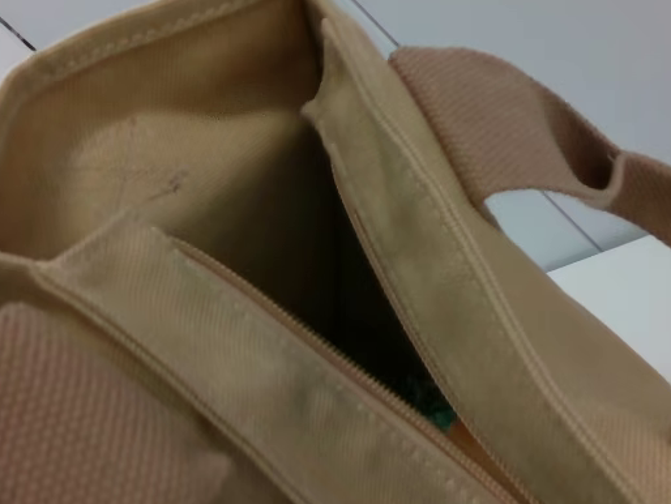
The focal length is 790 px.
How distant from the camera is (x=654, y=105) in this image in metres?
0.488

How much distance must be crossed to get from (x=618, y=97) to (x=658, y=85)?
27 mm

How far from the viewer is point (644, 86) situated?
48.2cm

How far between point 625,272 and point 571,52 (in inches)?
6.54

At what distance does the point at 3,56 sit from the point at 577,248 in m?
0.601

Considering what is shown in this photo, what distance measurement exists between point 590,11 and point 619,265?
19.4 cm

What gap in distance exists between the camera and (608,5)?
0.457 meters

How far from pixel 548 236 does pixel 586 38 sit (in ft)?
0.579

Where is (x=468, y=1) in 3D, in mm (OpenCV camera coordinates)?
(84, -159, 506)

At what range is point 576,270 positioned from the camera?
0.596 metres

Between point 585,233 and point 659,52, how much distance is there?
16.6 centimetres

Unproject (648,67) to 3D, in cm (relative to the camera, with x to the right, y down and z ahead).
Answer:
(18.6, -11.0, 47.1)

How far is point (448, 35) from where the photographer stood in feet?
1.748

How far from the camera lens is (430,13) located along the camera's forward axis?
0.528m

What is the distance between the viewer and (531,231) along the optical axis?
0.615 metres

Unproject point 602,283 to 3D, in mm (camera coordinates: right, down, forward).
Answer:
(193, 23, 566)

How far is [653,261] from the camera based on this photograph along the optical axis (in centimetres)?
55.1

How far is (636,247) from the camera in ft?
1.905
